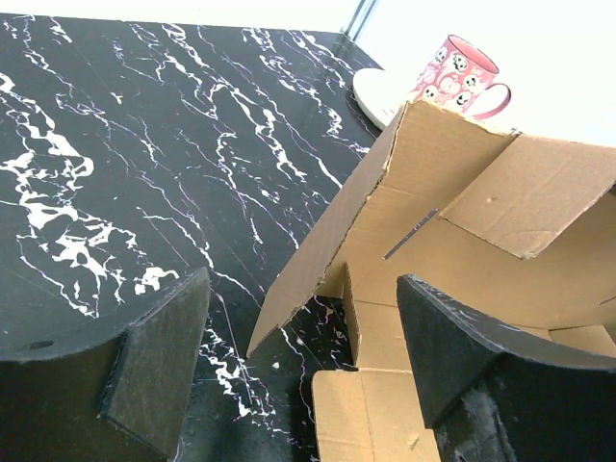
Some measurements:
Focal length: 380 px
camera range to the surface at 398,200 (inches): 8.5
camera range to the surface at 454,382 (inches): 3.6
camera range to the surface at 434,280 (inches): 11.5
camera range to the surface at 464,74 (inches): 19.3
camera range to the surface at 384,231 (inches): 9.4
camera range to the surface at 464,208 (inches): 7.1
